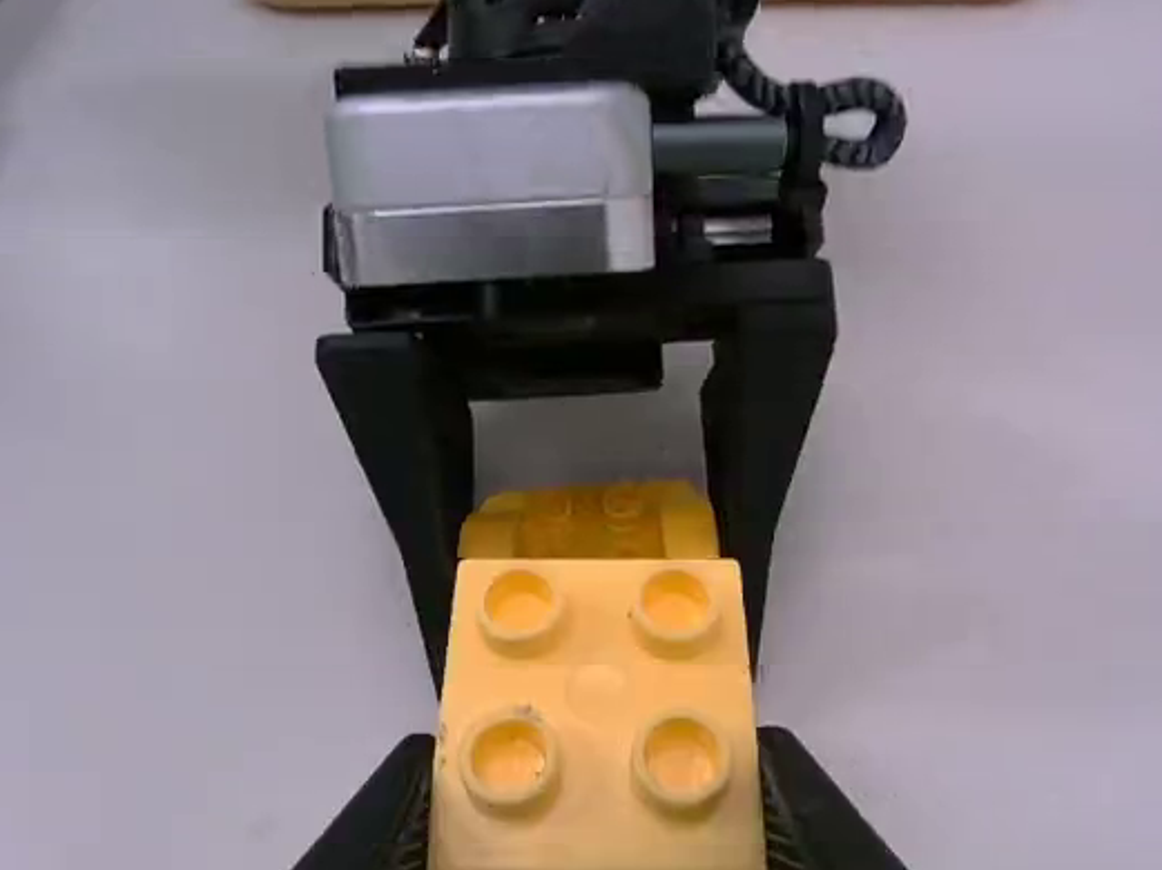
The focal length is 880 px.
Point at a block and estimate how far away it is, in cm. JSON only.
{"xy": [596, 813], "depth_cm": 8.3}
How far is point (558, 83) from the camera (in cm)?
10.8
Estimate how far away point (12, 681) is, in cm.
20.3
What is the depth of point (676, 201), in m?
0.168
